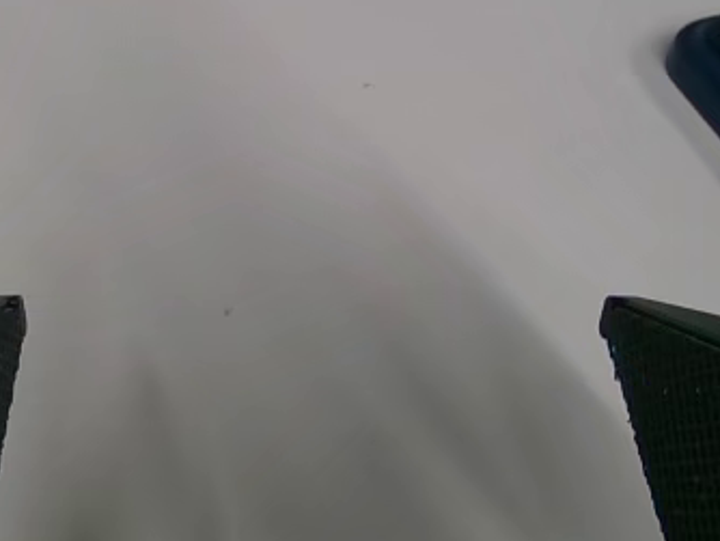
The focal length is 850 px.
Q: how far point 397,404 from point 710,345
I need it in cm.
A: 7.1 centimetres
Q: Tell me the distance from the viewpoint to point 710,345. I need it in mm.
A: 87 millimetres
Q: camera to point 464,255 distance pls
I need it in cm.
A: 17.0 centimetres
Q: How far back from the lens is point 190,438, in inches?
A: 5.7 inches
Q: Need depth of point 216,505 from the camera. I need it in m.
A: 0.138 metres
